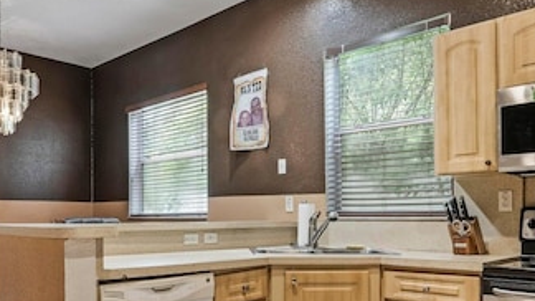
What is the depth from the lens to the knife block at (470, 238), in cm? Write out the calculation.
Opposite edges: (447, 223), (487, 253)
True span across the view ≈ 26.2 cm
Span in the image = √((487 − 447)² + (253 − 223)²) = 50 px
Focal length ≈ 520 px
Depth = focal length × true span / span in the image = 520 × 26.2 / 50 = 272.5 cm
